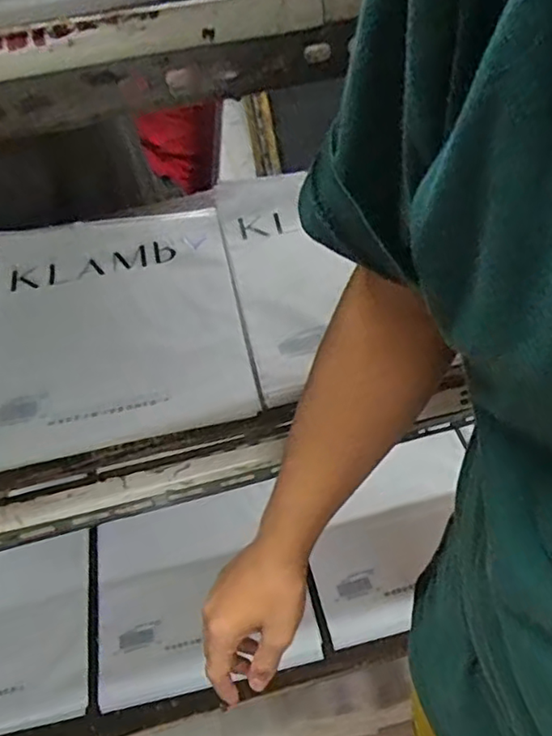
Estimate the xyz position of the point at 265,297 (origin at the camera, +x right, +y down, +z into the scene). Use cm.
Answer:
(-1.2, -7.8, 72.3)

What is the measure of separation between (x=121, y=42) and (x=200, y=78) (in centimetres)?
4.1

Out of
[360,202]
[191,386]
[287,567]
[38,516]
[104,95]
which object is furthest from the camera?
[191,386]

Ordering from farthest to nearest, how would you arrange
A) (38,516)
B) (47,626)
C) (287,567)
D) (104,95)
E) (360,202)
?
1. (47,626)
2. (38,516)
3. (287,567)
4. (104,95)
5. (360,202)

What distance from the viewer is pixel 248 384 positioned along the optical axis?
617 millimetres

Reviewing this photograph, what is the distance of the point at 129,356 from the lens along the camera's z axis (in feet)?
2.20

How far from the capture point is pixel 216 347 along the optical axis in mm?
672

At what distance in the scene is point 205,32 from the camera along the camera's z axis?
330 millimetres

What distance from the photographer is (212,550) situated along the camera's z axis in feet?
2.91

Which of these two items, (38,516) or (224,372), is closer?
(38,516)

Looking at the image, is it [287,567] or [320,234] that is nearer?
[320,234]

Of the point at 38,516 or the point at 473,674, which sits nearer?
the point at 473,674

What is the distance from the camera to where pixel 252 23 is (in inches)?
13.17

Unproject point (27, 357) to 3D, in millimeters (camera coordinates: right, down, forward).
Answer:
(-266, -8, 671)

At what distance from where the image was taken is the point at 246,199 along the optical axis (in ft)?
2.75

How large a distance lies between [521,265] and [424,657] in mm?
378

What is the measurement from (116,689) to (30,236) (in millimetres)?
590

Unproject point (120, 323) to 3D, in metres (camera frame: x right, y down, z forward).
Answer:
(-0.176, -0.047, 0.713)

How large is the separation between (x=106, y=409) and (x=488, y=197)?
1.635 ft

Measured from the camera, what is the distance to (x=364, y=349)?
0.37m

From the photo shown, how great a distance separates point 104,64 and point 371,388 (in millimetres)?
221

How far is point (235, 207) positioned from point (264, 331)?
231 mm

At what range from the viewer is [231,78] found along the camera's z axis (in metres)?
0.35
